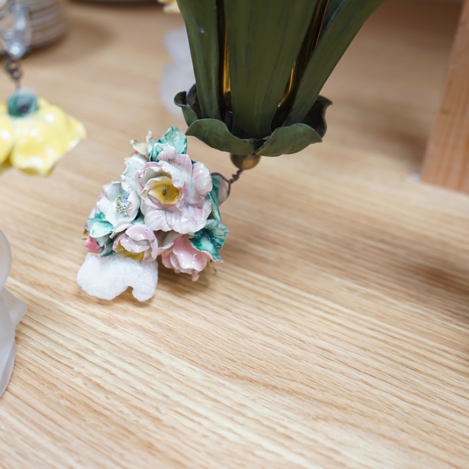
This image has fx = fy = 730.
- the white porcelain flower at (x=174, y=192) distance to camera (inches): 12
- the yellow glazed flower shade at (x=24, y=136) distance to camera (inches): 11
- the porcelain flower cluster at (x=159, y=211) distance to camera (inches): 12
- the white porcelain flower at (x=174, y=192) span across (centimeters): 3
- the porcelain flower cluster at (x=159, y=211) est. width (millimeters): 57
